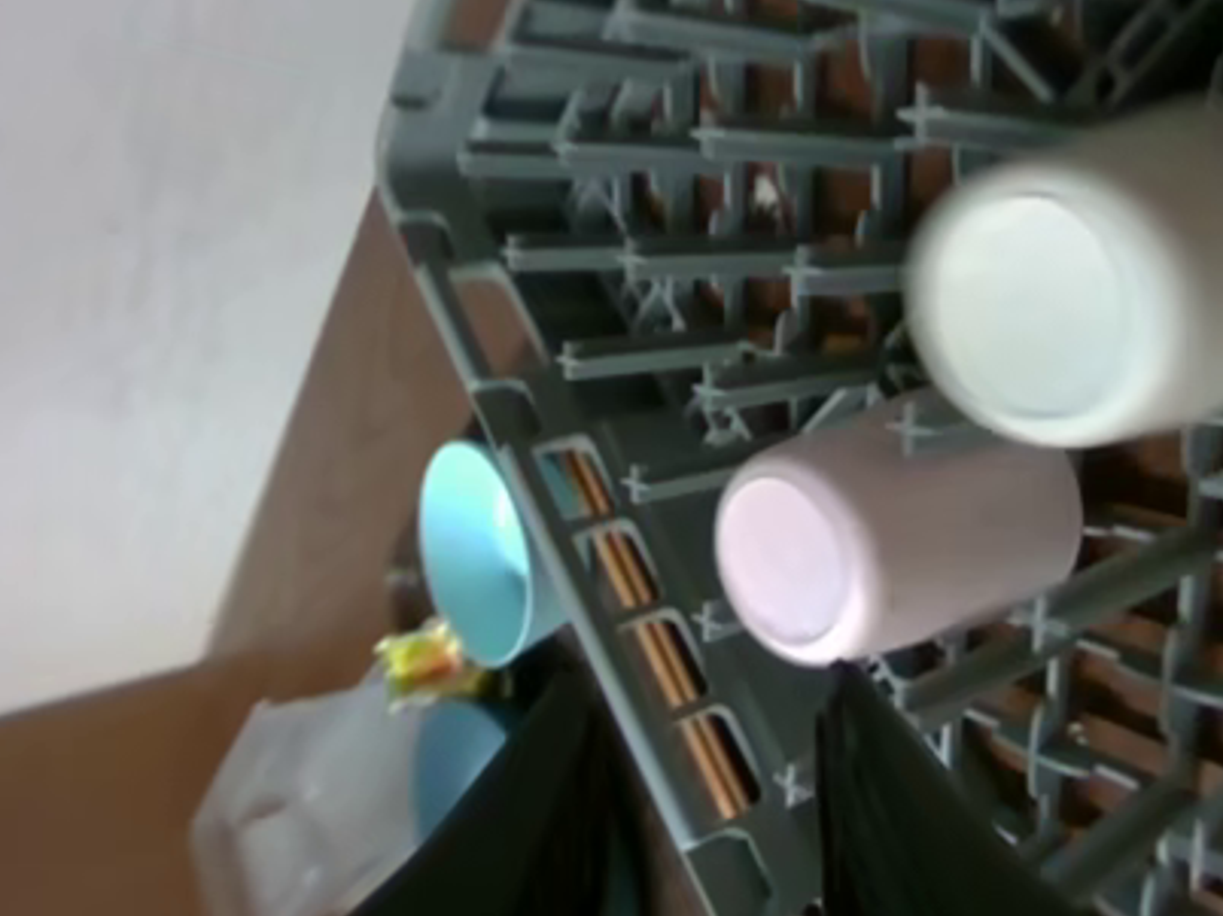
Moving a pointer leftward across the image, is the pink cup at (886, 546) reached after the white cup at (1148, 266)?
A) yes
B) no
A
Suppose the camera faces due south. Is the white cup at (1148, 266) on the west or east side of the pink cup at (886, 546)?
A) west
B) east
A
